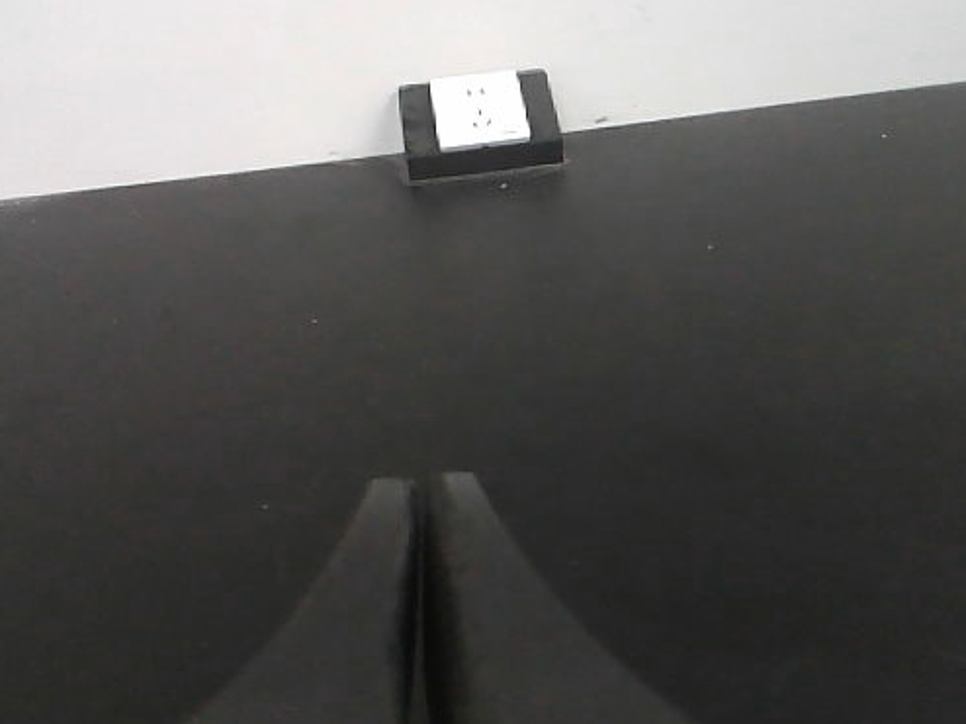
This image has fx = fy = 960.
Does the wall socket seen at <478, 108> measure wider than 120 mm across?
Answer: No
